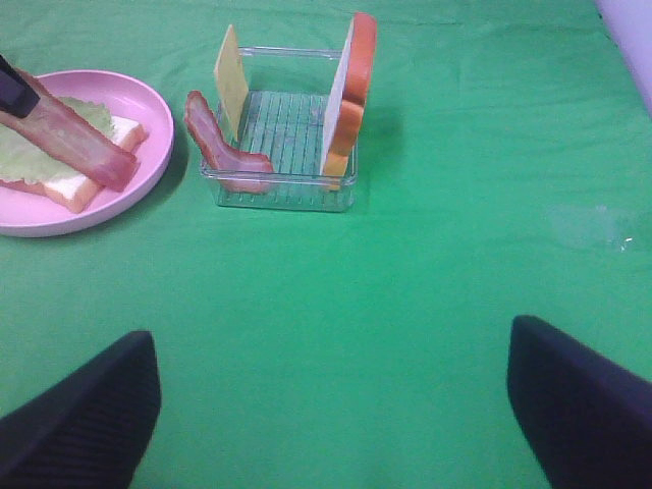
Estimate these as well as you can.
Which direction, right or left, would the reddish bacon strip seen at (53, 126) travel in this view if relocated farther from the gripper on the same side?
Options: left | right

left

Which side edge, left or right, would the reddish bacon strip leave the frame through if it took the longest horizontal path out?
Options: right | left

right

